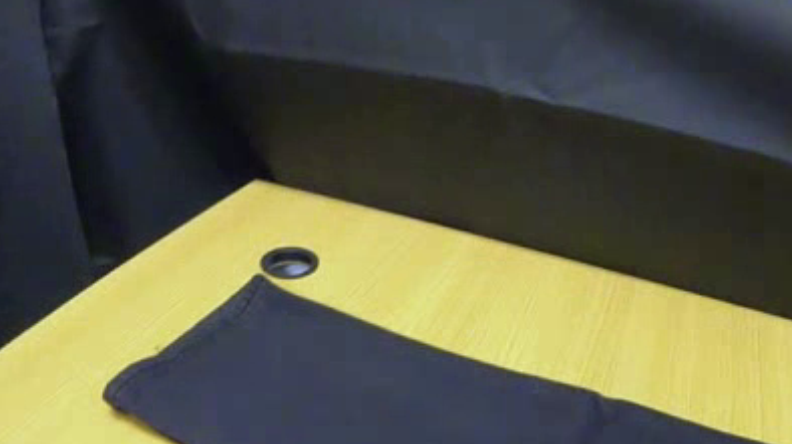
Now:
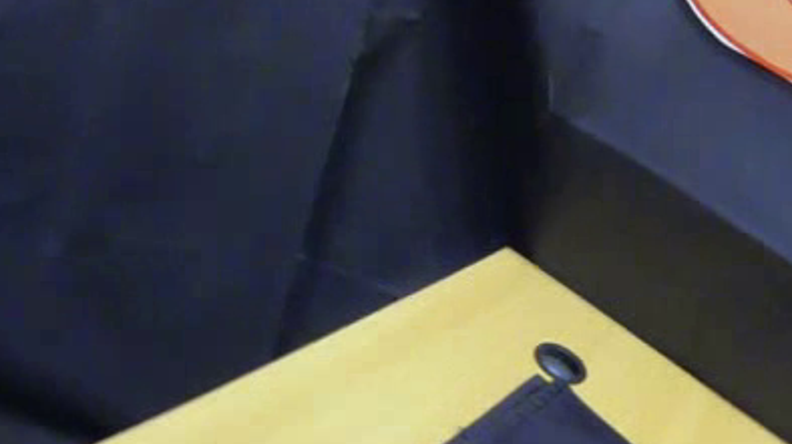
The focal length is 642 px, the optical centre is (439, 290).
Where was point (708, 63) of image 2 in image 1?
out of view
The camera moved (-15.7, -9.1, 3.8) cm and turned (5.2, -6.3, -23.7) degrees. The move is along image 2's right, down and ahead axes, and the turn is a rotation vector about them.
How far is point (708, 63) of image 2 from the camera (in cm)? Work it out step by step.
Match in image 1: out of view, so can't triangulate
Estimated depth ≈ 50.8 cm
